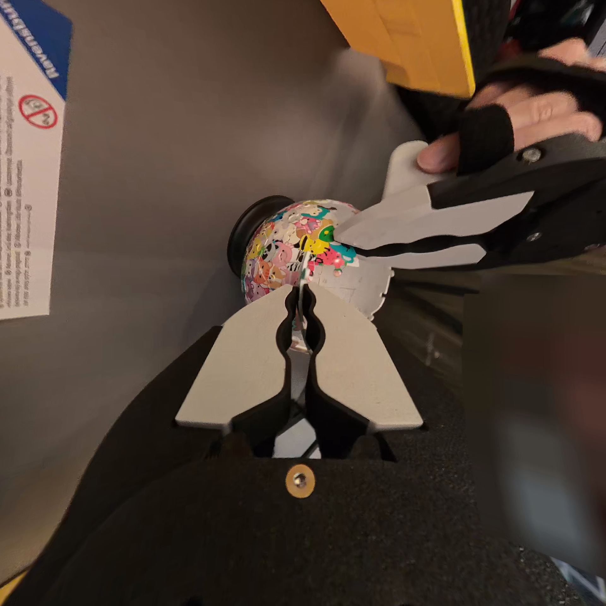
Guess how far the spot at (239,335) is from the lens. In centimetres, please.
I'd say 9.1 centimetres.
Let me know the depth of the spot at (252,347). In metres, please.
It's about 0.086 metres away.
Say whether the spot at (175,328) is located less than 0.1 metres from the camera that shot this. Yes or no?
no
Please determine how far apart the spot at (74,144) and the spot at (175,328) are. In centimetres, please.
I get 15.1 centimetres.
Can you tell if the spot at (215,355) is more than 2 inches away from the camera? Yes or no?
yes
